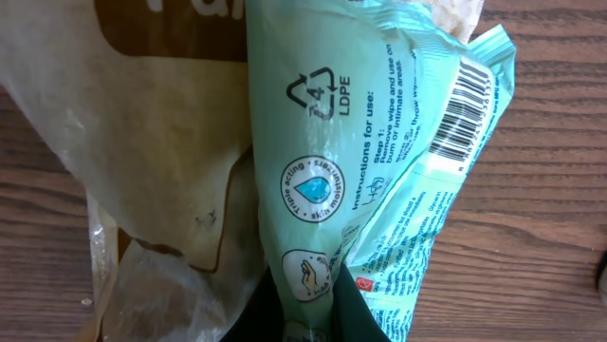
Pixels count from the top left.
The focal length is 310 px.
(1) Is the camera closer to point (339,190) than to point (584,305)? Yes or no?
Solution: Yes.
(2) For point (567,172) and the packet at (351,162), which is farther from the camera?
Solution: Point (567,172).
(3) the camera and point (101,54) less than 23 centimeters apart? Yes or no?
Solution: Yes.
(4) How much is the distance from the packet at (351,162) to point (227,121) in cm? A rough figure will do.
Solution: About 6 centimeters.
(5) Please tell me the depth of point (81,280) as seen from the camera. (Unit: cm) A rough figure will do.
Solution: About 13 centimeters.
